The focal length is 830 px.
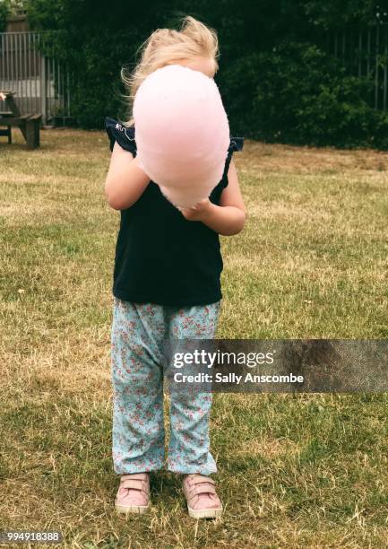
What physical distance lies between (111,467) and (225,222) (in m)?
1.11

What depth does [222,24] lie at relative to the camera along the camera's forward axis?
54.8 feet

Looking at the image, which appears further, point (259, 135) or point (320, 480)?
point (259, 135)

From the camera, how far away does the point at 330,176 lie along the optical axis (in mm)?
11328

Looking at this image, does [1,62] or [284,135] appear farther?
[1,62]

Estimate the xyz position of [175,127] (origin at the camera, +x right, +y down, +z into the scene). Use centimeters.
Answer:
(-4, -34, 193)

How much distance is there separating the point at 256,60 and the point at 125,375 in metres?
14.2

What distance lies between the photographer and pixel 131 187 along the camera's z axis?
2.43 m

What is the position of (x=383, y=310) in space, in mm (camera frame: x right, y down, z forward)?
(1135, 218, 5008)

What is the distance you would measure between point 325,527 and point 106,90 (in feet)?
56.6

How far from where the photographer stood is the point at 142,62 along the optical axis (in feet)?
8.23

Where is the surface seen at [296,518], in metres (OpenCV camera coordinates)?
(0.34, 0.80, 2.74)

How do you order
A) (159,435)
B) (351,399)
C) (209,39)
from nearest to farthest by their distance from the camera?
1. (209,39)
2. (159,435)
3. (351,399)

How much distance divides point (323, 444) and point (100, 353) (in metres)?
1.42

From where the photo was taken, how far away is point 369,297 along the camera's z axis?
17.3 feet

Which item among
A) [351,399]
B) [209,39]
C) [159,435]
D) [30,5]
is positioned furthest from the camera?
[30,5]

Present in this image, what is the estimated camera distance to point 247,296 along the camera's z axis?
520cm

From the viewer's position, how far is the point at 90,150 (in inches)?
572

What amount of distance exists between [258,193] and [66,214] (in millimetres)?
2516

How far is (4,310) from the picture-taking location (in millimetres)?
4895

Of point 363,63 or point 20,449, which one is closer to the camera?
point 20,449

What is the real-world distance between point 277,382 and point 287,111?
1270 cm

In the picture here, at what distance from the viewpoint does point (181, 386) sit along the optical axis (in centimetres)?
272
